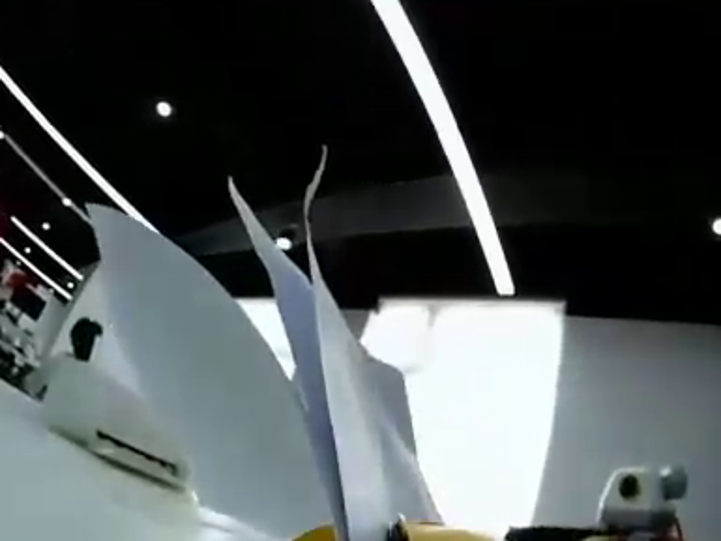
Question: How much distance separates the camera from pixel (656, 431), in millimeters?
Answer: around 1747 millimeters

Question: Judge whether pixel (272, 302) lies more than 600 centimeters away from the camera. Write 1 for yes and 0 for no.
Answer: 0

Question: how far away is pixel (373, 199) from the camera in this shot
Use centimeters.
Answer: around 287.4 centimeters

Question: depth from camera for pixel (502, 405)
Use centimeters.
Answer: around 243.1 centimeters

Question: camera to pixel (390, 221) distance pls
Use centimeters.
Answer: around 300.7 centimeters

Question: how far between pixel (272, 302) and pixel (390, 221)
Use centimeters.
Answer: around 216.2 centimeters

